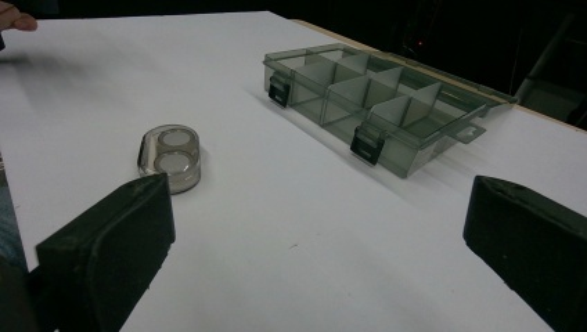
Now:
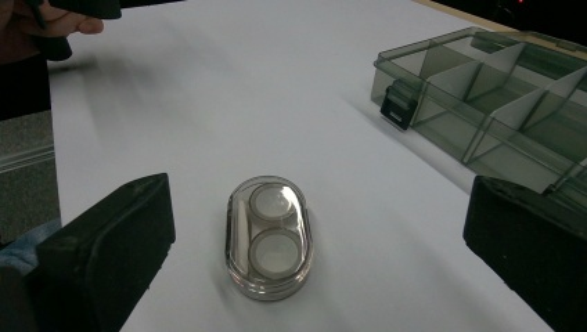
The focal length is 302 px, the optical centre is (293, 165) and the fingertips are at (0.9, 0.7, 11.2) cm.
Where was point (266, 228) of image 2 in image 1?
[169, 150]
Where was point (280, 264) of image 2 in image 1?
[176, 168]
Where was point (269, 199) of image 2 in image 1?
[173, 137]
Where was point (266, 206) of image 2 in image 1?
[171, 140]
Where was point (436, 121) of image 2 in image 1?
[309, 102]
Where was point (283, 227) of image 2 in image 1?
[181, 150]
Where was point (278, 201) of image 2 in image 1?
[180, 138]
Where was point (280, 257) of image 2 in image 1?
[177, 165]
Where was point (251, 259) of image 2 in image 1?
[155, 165]
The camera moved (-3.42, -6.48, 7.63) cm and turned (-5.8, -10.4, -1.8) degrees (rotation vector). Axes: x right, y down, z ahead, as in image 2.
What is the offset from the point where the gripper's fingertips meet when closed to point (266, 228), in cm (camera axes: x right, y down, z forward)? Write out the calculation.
In image 1: (169, 150)
Lens distortion: small
With the camera's turn undone = (169, 150) rotated by (5.8, 10.4, 1.8) degrees = (229, 118)
Shift in y = 118 − 228 = -110 px
Pixels from centre = 118 − 165 = -47 px
Depth = (focal length × move down − pixels from centre × move ahead) / shift = (302 × (-6.48) − (-47) × 7.63) / (-110) = (-1956.96 − (-358.61)) / (-110) = -1598.35 / (-110) = 14.5 cm
Right of the camera = (x − centre x) × depth / focal length = (266 − 293) × 14.5 / 302 = -1.3 cm
Down from the camera = (y − centre y) × depth / focal length = (228 − 165) × 14.5 / 302 = 3.0 cm
Offset = (right, down, depth) − fingertips = (-1.3, 3.0, 14.5) − (0.9, 0.7, 11.2) = (-2.2, 2.3, 3.3) cm
Between the fingers? no
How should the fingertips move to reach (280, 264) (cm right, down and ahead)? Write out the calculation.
In image 1: (176, 168)
Lens distortion: small
With the camera's turn undone = (176, 168) rotated by (5.8, 10.4, 1.8) degrees = (236, 135)
Shift in y = 135 − 264 = -129 px
Pixels from centre = 135 − 165 = -30 px
Depth = (focal length × move down − pixels from centre × move ahead) / shift = (302 × (-6.48) − (-30) × 7.63) / (-129) = (-1956.96 − (-228.9)) / (-129) = -1728.06 / (-129) = 13.4 cm
Right of the camera = (x − centre x) × depth / focal length = (280 − 293) × 13.4 / 302 = -0.6 cm
Down from the camera = (y − centre y) × depth / focal length = (264 − 165) × 13.4 / 302 = 4.4 cm
Offset = (right, down, depth) − fingertips = (-0.6, 4.4, 13.4) − (0.9, 0.7, 11.2) = (-1.5, 3.7, 2.2) cm
Between the fingers? no
